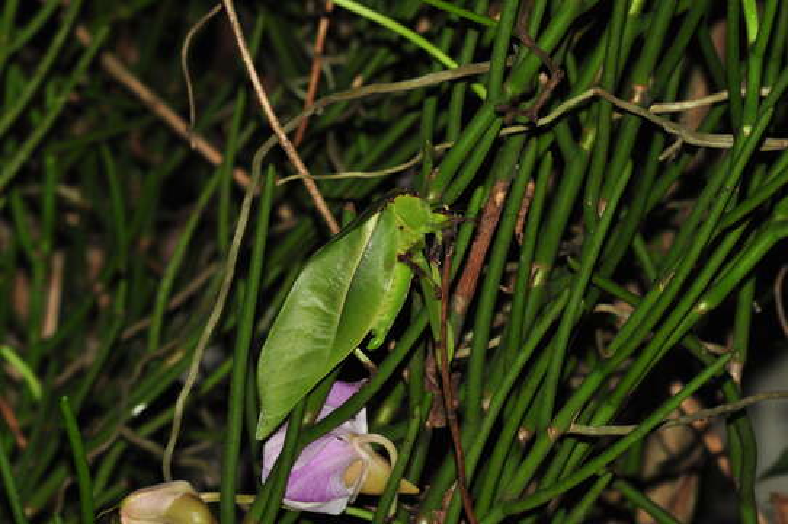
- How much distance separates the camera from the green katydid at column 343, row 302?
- 320 mm
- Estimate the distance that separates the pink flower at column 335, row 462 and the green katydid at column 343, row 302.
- 39 mm
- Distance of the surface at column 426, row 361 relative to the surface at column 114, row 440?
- 122 mm
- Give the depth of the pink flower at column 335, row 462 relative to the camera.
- 337 mm
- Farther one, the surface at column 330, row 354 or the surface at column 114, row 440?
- The surface at column 114, row 440
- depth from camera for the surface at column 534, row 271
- 356 mm
